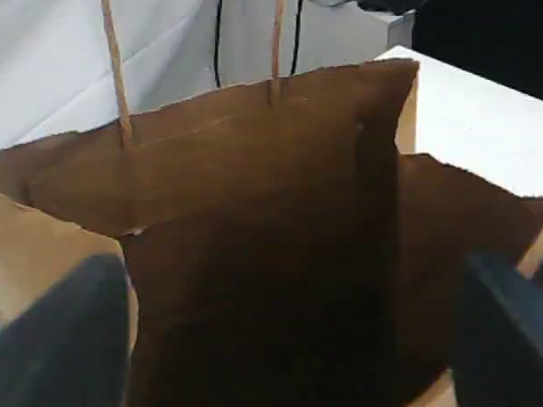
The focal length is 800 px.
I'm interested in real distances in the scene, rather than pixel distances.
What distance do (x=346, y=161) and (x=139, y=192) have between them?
0.11 meters

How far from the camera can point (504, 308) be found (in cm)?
10.0

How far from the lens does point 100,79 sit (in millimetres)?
1401

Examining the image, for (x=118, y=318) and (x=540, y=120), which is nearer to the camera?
(x=118, y=318)

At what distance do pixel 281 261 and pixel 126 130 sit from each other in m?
0.14

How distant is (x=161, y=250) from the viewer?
41.0cm

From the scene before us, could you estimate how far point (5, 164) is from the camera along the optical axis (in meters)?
0.33

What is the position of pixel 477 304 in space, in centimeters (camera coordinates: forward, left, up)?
(10.9, -2.8, -1.3)

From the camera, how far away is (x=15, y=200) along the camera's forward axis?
0.34 m

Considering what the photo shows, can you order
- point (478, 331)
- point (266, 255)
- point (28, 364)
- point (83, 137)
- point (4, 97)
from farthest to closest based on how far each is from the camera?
point (4, 97)
point (266, 255)
point (83, 137)
point (478, 331)
point (28, 364)

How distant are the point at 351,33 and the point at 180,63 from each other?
34.2 cm

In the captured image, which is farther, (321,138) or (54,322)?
(321,138)

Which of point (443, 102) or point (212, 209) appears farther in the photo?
point (443, 102)

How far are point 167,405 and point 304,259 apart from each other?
0.13 metres

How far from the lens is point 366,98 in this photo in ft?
1.27

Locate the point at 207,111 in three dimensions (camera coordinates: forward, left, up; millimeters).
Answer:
(372, 30, 43)

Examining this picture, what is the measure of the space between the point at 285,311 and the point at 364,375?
0.08m

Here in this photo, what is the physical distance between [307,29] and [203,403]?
1.05 m

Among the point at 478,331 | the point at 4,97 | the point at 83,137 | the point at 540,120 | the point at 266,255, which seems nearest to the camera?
the point at 478,331

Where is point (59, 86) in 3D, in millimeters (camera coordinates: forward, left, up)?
(1344, 357, 197)

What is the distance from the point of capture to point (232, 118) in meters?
0.38

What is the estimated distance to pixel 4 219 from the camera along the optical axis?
31.3cm

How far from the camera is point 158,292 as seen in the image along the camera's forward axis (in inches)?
16.90
